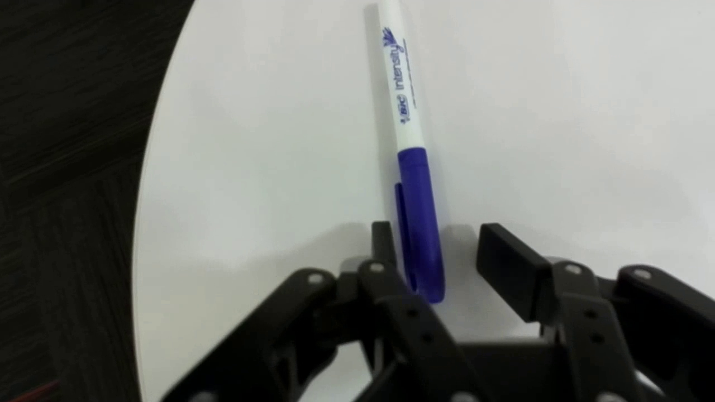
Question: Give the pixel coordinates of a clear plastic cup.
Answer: not in the image

Question: Is the surface at (51, 114) less than 62 cm away from where the picture was taken? (Y/N)
Answer: N

Question: What depth does the camera see the surface at (148, 188) at, in cm? Digits only.
Answer: 19.7

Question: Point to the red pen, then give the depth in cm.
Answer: not in the image

Question: Give a pixel on a pen, and its distance along the optical axis in cm.
Answer: (411, 152), 17.0 cm

